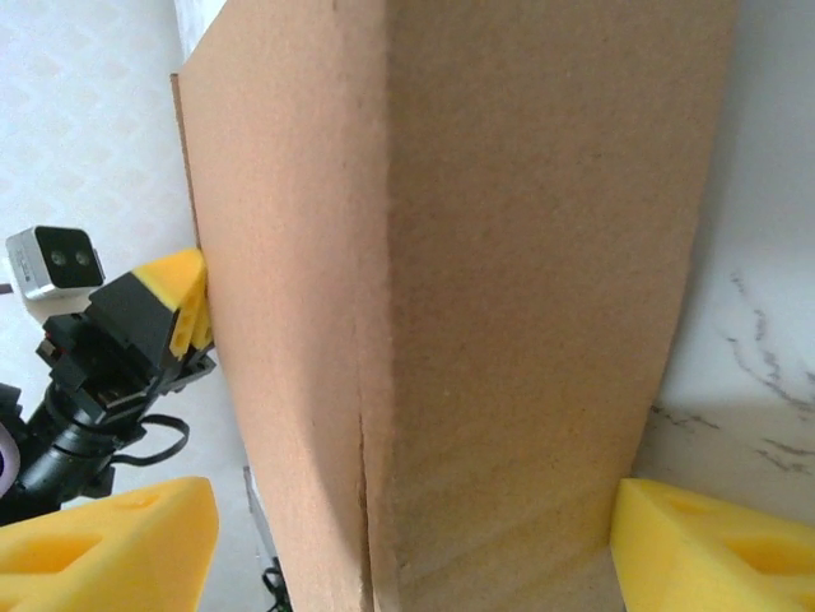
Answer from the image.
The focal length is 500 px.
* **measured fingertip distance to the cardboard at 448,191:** 63 millimetres.
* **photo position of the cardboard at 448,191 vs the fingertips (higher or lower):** Higher.
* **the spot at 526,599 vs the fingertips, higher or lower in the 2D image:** Lower.
